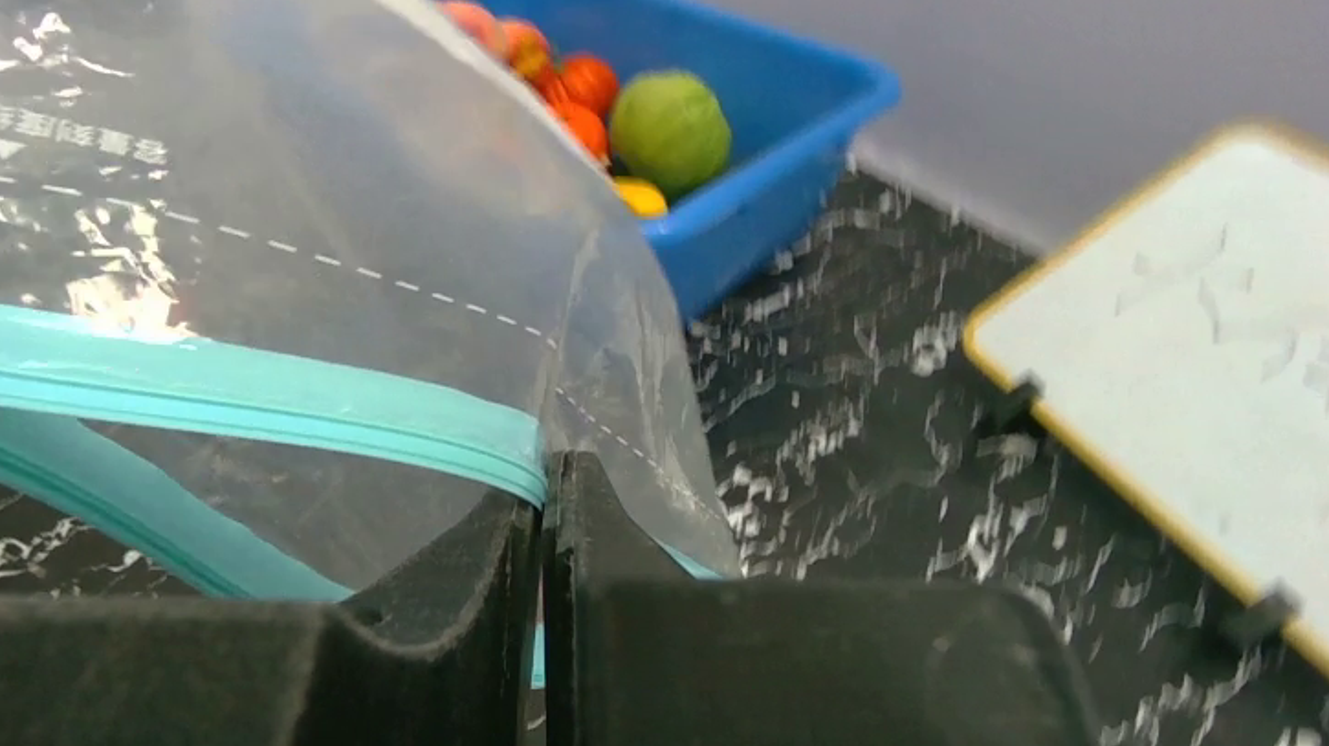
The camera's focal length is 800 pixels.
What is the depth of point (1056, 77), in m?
0.579
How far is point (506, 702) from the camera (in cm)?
9.2
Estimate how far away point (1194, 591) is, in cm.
39.3
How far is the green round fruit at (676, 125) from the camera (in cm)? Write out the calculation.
Real size ≈ 7.9 cm
Opposite edges: (628, 166), (714, 94)
Size in pixels = √((714 - 628)² + (166 - 94)²) = 112 px
Distance = focal length × real size / size in pixels = 800 × 7.9 / 112 = 56.4 cm
